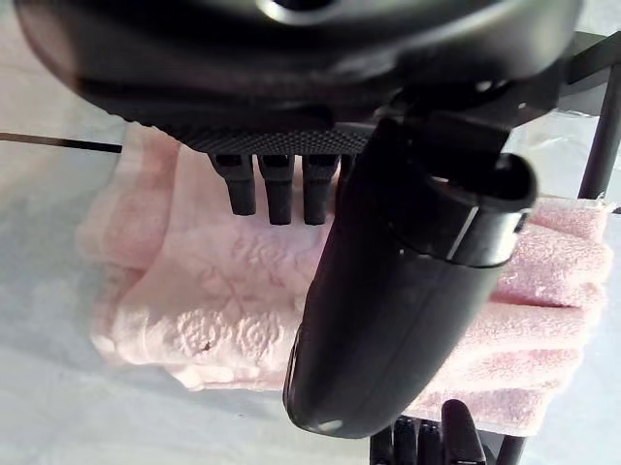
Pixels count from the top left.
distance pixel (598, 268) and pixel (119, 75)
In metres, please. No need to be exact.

about 0.26 m

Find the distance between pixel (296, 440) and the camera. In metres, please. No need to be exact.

about 0.33 m

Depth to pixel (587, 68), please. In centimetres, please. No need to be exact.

about 21 cm

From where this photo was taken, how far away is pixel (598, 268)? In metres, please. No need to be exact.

about 0.20 m

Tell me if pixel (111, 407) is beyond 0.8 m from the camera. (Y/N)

N

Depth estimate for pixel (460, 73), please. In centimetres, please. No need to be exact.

about 5 cm

